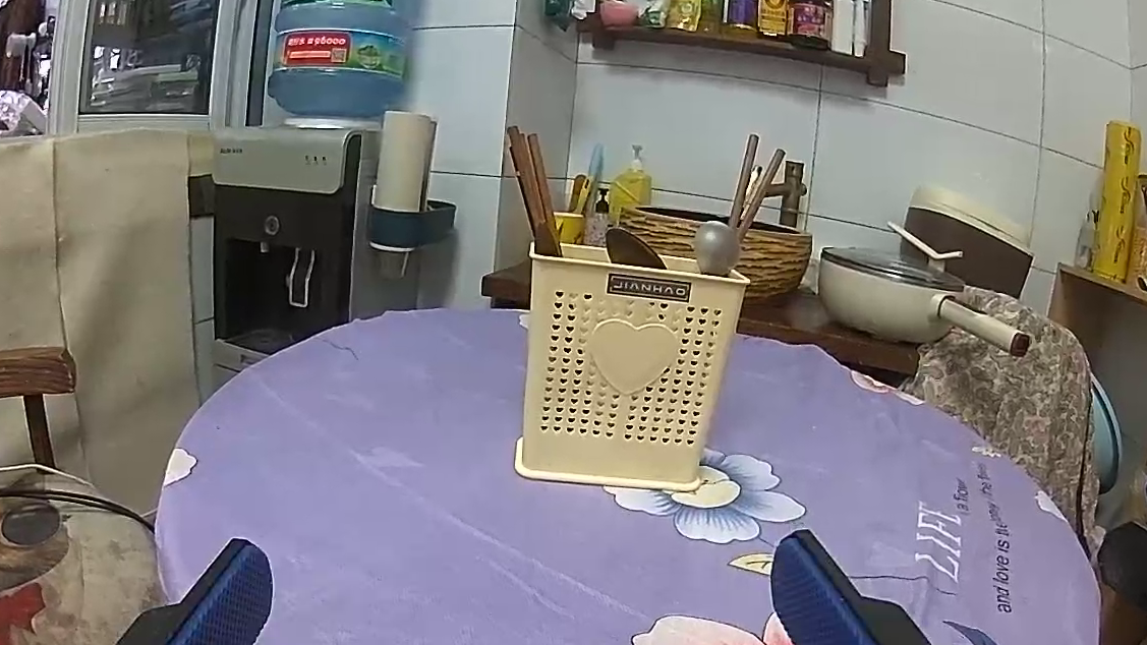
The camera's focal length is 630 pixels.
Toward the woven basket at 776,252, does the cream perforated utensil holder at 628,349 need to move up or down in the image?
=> up
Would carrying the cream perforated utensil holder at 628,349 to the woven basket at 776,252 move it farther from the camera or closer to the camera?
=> farther
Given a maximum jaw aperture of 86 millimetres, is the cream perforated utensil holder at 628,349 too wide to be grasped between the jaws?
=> yes
